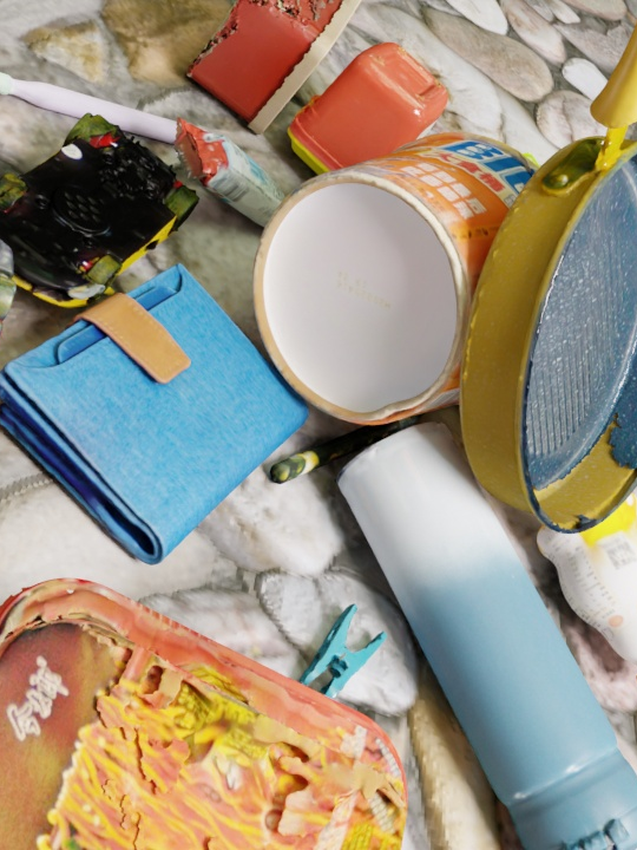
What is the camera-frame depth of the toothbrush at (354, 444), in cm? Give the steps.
Opposite edges: (267, 476), (437, 413)
Real size across the line of sight ≈ 10.1 cm
Size in pixels = √((437 − 267)² + (476 − 413)²) = 181 px
Focal length ≈ 1080 px
Distance from the camera = focal length × real size / size in pixels = 1080 × 10.1 / 181 = 60.3 cm
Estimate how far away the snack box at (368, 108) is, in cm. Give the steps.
Opposite edges: (311, 170), (421, 64)
Real size across the line of sight ≈ 10.0 cm
Size in pixels = √((421 − 311)² + (170 − 64)²) = 153 px
Distance from the camera = focal length × real size / size in pixels = 1080 × 10.0 / 153 = 70.6 cm
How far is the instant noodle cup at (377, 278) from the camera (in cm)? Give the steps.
Opposite edges: (394, 152), (394, 423)
Real size across the line of sight ≈ 13.8 cm
Size in pixels = 423 − 152 = 271 px
Distance from the camera = focal length × real size / size in pixels = 1080 × 13.8 / 271 = 55.0 cm
